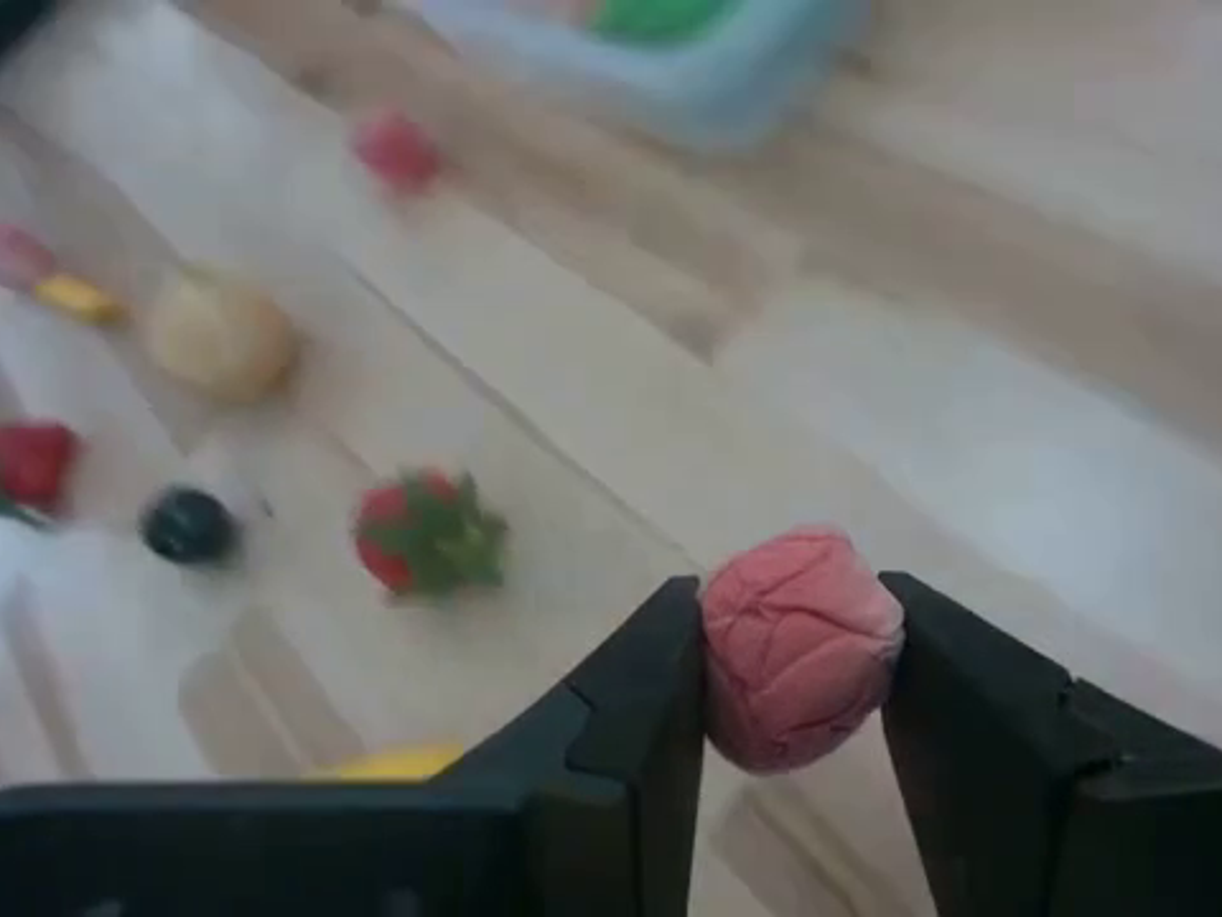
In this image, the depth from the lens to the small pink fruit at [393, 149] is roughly 292 millimetres.
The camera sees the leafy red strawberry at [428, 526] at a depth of 208 millimetres.
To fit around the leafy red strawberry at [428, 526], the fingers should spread 37 millimetres.
